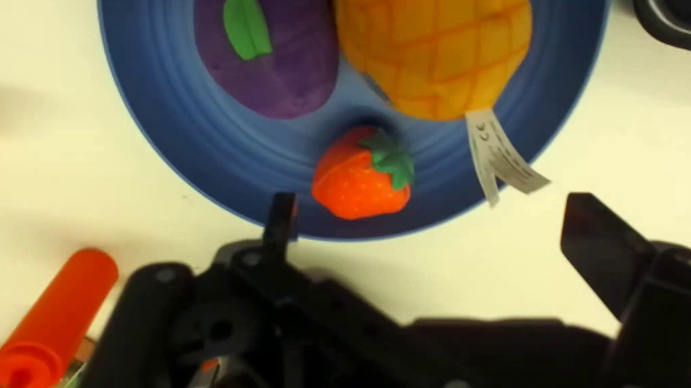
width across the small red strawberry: 0.052 metres
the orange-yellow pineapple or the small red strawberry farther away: the small red strawberry
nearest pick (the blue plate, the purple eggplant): the purple eggplant
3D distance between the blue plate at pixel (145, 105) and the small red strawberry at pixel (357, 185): 0.124 metres
